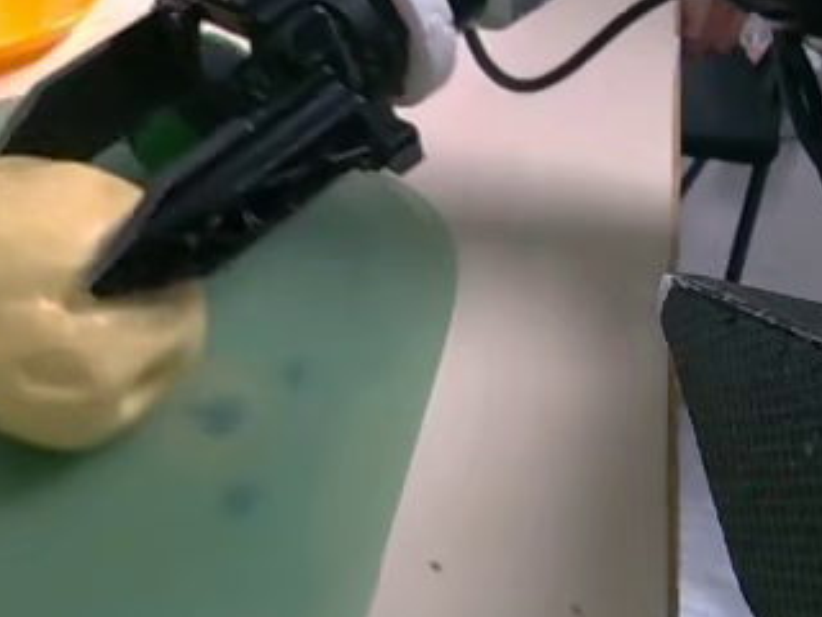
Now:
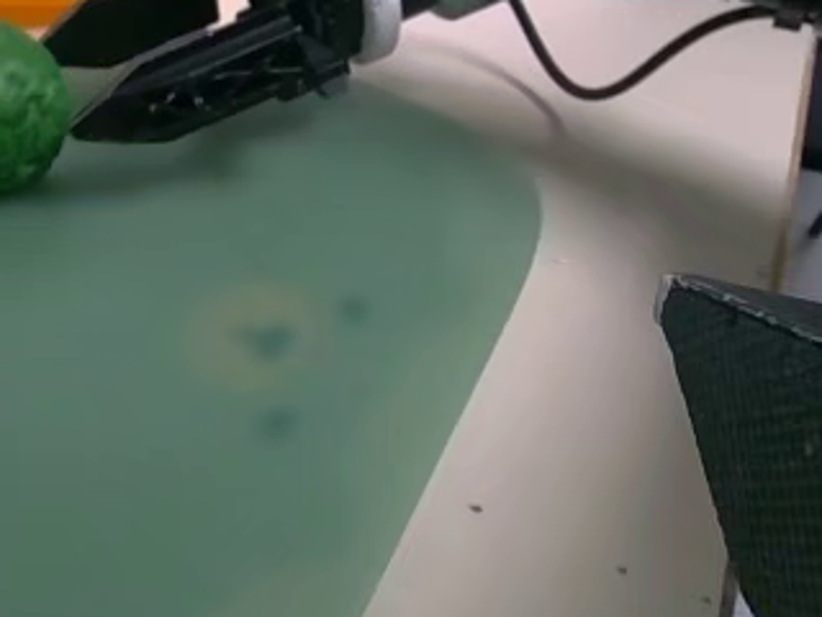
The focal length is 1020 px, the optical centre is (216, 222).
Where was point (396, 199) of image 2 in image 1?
[319, 252]
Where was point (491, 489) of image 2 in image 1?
[447, 545]
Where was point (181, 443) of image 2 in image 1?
[146, 534]
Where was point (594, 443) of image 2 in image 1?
[534, 485]
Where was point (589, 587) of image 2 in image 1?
out of view
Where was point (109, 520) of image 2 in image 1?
out of view
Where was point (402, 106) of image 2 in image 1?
hidden
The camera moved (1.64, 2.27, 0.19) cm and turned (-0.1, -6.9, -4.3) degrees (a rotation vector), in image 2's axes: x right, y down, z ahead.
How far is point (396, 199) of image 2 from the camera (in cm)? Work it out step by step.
In image 1: (319, 252)
Lens distortion: small
Corrected for the turn = (319, 252) rotated by (0.1, 6.9, 4.3) degrees = (443, 263)
Disparity in y = 263 − 199 = 64 px
Pixels from centre = 263 − 222 = 41 px
Depth = (focal length × move down − pixels from centre × move ahead) / disparity = (1020 × 2.27 − 41 × 0.19) / 64 = (2315.4 − 7.79) / 64 = 2307.61 / 64 = 36.1 cm
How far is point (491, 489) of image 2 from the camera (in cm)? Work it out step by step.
In image 1: (447, 545)
Lens distortion: small
Corrected for the turn = (447, 545) rotated by (0.1, 6.9, 4.3) degrees = (554, 576)
Disparity in y = 576 − 489 = 87 px
Pixels from centre = 576 − 222 = 354 px
Depth = (focal length × move down − pixels from centre × move ahead) / disparity = (1020 × 2.27 − 354 × 0.19) / 87 = (2315.4 − 67.26) / 87 = 2248.14 / 87 = 25.8 cm
